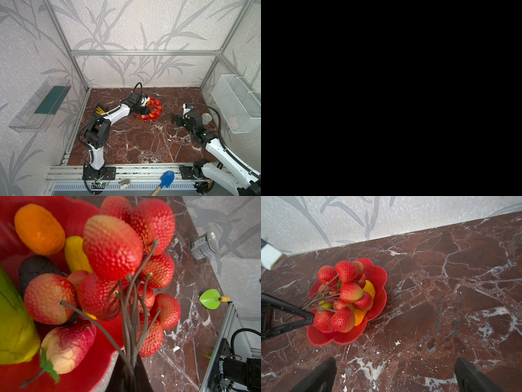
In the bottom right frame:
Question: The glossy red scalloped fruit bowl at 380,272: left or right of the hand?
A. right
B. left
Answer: B

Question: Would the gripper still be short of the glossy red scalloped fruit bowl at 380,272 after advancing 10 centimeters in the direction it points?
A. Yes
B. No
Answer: A

